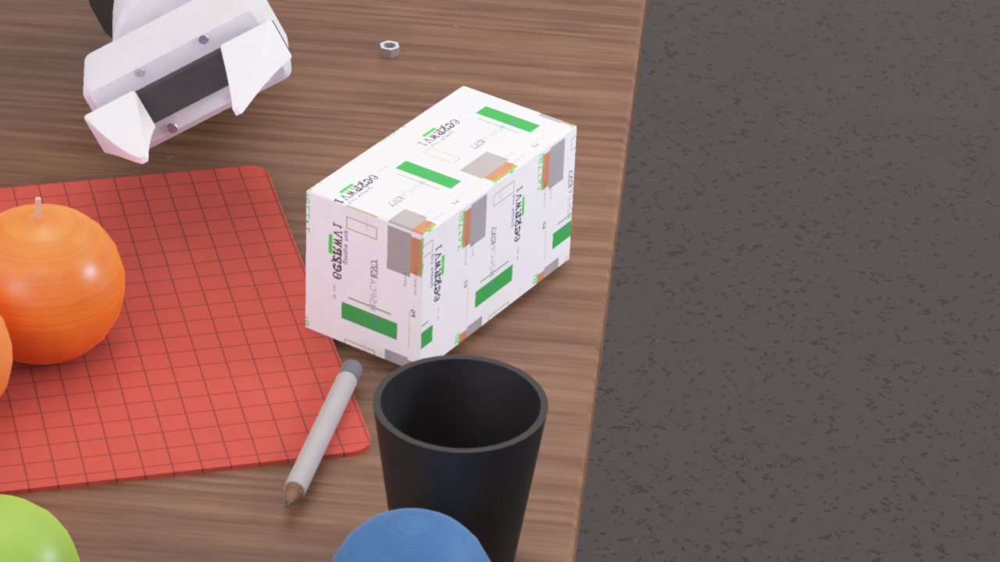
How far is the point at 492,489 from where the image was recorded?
4.316ft

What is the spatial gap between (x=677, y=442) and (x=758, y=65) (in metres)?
0.650

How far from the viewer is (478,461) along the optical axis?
4.276 feet

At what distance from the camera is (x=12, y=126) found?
1.664m

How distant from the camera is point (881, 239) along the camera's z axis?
9.487 feet

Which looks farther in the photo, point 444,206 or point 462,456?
point 444,206

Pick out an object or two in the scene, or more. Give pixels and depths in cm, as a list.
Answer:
- nut (389,49): 173.8 cm
- pen (322,432): 142.2 cm

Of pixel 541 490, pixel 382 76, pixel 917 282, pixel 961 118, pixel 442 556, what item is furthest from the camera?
pixel 961 118

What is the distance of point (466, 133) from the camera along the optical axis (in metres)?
1.519

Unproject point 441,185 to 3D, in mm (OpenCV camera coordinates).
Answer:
(-26, -43, 1478)

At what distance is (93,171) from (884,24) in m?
1.726

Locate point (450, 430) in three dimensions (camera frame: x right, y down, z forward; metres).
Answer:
(-0.021, 0.062, 1.369)

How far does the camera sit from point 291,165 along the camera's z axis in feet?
5.384

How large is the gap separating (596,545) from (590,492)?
0.068 metres

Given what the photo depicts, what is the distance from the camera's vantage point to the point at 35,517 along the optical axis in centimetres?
128.2

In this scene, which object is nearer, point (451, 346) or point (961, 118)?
point (451, 346)

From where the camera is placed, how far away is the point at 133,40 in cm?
158.1

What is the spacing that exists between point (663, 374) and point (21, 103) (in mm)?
1092
